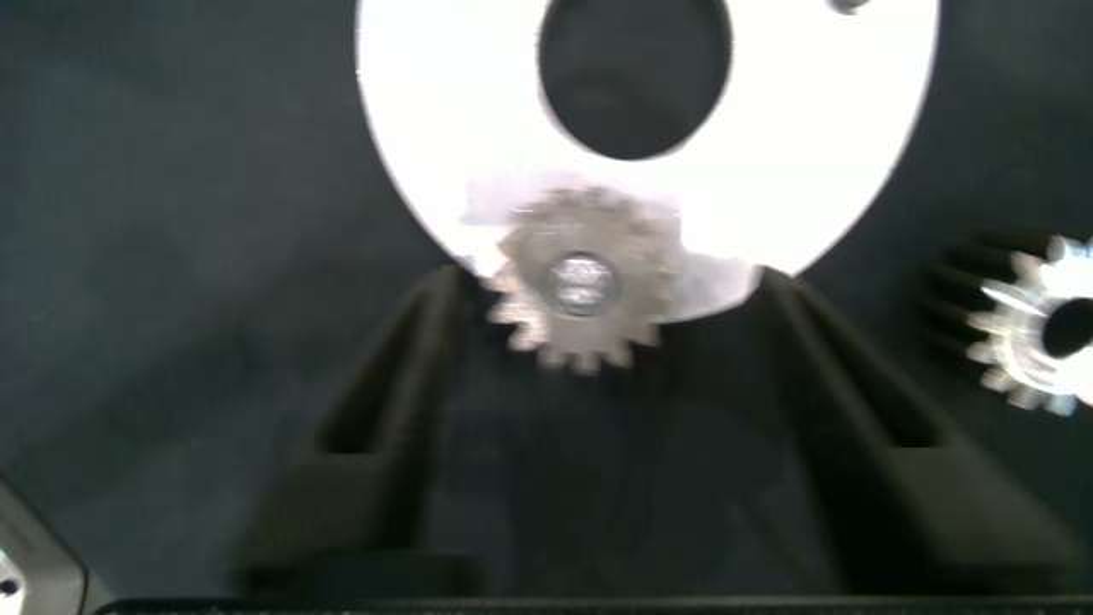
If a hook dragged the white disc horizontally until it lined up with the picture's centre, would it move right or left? left
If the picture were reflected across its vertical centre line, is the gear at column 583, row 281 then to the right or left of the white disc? right
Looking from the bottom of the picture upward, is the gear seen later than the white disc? no
